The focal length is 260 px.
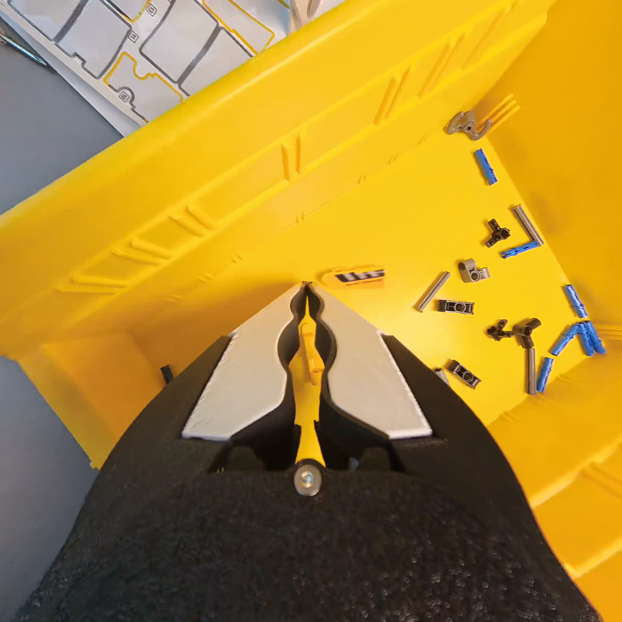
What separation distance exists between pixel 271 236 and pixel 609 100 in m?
0.170

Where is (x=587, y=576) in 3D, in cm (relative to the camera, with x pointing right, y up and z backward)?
(10.7, -10.3, -10.1)

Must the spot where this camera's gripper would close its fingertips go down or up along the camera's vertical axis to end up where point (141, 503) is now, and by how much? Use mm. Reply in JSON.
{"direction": "down", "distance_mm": 52}

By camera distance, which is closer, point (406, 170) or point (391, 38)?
point (391, 38)

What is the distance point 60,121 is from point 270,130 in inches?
6.63

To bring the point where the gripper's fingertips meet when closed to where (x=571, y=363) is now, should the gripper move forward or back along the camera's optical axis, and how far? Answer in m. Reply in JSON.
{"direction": "forward", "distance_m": 0.025}

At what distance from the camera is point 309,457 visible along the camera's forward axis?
169 millimetres

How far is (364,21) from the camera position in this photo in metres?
0.067

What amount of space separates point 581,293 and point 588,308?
1.2cm

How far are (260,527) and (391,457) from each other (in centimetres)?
3.1

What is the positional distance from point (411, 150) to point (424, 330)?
0.115m

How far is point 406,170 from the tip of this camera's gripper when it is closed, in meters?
0.098

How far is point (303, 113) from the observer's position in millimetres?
83

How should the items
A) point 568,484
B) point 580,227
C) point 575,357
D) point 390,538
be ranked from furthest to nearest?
1. point 575,357
2. point 580,227
3. point 568,484
4. point 390,538

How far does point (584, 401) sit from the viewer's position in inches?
6.11

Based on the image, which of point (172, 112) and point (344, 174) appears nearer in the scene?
point (172, 112)

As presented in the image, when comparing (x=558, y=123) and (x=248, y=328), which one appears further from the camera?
(x=558, y=123)

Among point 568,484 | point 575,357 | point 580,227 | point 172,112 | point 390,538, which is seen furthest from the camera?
point 575,357

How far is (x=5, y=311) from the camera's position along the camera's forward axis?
86 mm

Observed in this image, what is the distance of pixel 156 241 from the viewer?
0.324ft

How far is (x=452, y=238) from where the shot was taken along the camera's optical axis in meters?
0.170

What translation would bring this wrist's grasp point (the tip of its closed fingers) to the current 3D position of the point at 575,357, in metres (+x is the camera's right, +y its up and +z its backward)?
(0.180, -0.046, -0.025)

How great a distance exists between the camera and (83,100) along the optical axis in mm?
158

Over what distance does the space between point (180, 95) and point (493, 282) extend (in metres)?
0.224

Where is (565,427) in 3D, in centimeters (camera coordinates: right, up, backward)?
(14.5, -6.6, -14.9)

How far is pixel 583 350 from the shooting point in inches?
7.01

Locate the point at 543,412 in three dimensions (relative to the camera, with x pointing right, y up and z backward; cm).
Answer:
(14.6, -6.4, -16.3)
